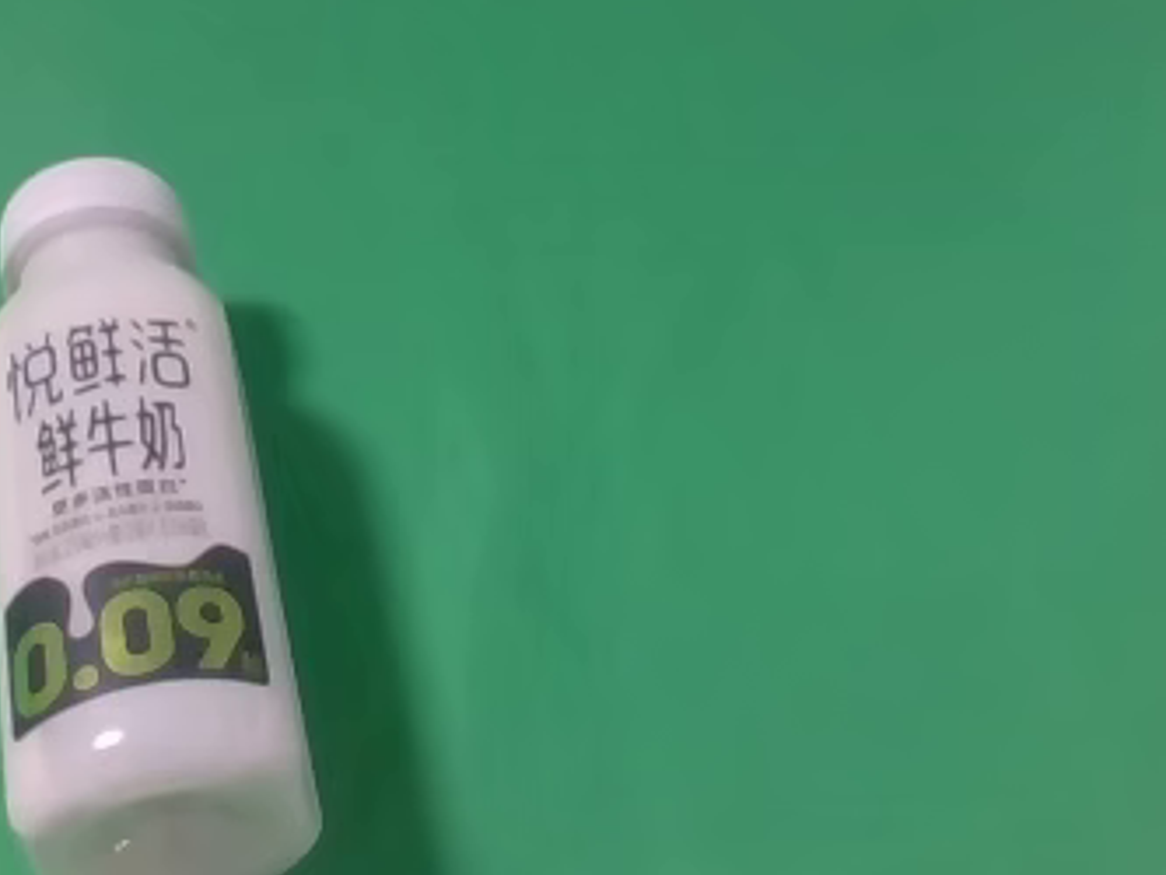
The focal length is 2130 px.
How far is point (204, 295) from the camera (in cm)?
42.5
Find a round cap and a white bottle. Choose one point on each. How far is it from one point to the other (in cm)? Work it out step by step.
Round cap: pixel (75, 194), depth: about 43.7 cm
White bottle: pixel (155, 736), depth: about 34.6 cm
Offset in the image plane: about 9.5 cm
Depth offset = 43.7 - 34.6 = 9.1 cm
Total distance = sqrt(offset in the image plane^2 + depth offset^2) = sqrt(9.5^2 + 9.1^2) = 13.2 cm
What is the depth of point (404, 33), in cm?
55.5
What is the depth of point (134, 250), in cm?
42.8
